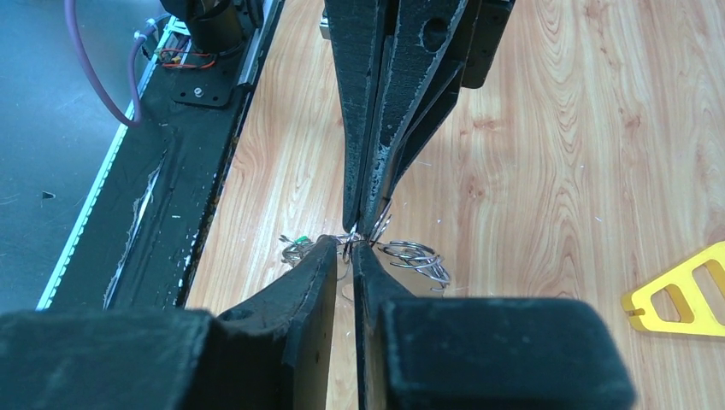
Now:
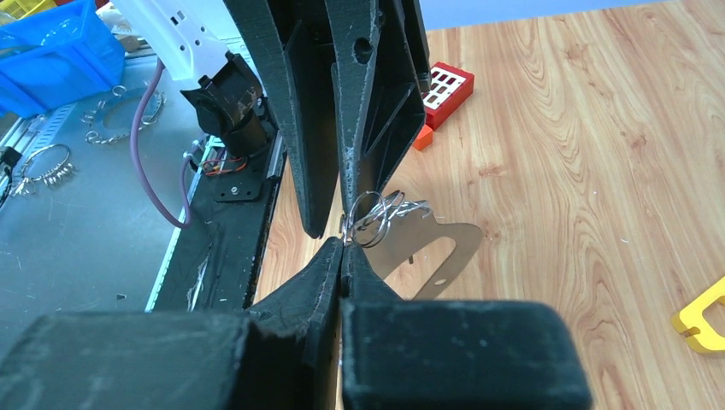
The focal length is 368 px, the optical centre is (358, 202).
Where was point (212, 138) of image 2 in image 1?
[173, 21]
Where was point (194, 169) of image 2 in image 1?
[147, 55]
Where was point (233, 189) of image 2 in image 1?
[197, 90]
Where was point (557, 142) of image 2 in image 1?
[557, 106]
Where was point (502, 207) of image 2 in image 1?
[490, 164]
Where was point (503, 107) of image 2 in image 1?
[510, 55]
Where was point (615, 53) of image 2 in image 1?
[634, 20]
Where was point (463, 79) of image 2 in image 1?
hidden
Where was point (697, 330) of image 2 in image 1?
[642, 312]
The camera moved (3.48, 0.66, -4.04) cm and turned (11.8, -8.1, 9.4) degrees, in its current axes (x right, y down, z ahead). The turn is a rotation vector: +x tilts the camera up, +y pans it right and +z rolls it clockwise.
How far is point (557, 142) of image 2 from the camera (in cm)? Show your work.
Match in image 1: (557, 106)
Lens distortion: small
Corrected for the turn = (557, 106) rotated by (-11.8, 8.1, -9.4) degrees = (606, 142)
Disparity in x = 606 - 557 = 49 px
Pixels from centre = 606 - 358 = 248 px
Depth = (focal length · move right - pixels from centre · move ahead) / disparity = (368 · 3.48 - 248 · (-4.04)) / 49 = (1280.64 - (-1001.92)) / 49 = 2282.56 / 49 = 46.6 cm
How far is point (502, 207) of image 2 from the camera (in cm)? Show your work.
Match in image 1: (490, 164)
Lens distortion: small
Corrected for the turn = (490, 164) rotated by (-11.8, 8.1, -9.4) degrees = (549, 213)
Disparity in x = 549 - 502 = 47 px
Pixels from centre = 549 - 358 = 191 px
Depth = (focal length · move right - pixels from centre · move ahead) / disparity = (368 · 3.48 - 191 · (-4.04)) / 47 = (1280.64 - (-771.64)) / 47 = 2052.28 / 47 = 43.7 cm
